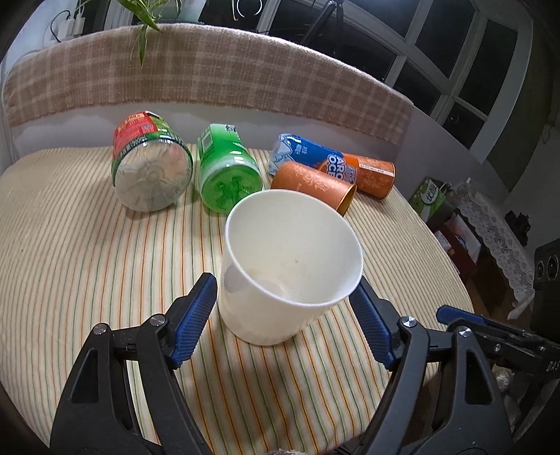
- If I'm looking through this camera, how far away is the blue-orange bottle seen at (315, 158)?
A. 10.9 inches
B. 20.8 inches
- A
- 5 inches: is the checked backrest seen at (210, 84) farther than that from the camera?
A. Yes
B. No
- A
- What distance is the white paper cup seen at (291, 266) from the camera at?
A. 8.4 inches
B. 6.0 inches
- B
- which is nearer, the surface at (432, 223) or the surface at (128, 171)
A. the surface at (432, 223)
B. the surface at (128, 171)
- B
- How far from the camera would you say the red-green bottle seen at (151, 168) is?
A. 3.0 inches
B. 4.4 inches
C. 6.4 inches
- C
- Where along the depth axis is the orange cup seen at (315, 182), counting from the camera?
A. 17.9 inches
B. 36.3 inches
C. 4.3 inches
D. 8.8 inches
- D
